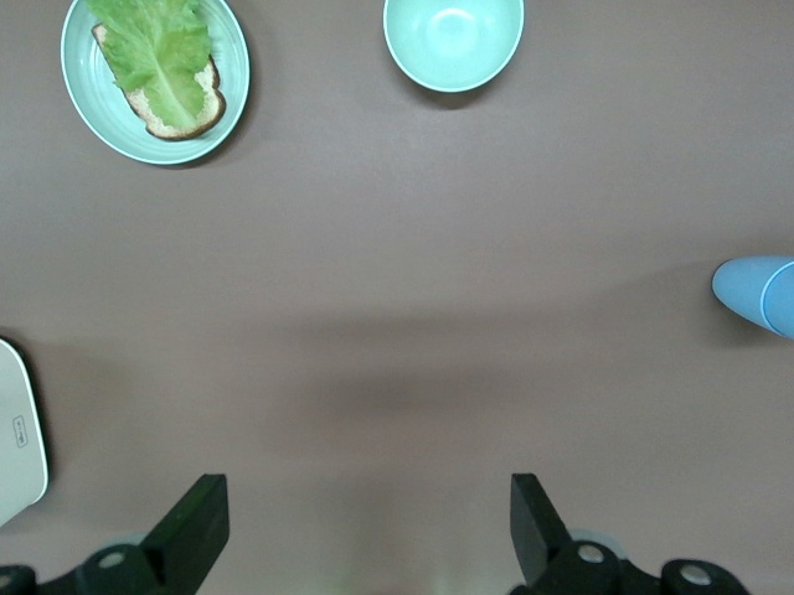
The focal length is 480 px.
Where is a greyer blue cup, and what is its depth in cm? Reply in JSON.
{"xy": [753, 285], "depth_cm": 47.8}
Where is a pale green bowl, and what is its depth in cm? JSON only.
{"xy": [450, 44], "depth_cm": 50.7}
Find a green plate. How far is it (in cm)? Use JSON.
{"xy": [103, 108], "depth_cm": 52.6}
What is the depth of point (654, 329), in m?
0.569
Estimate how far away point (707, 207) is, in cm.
54.0
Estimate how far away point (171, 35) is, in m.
0.487
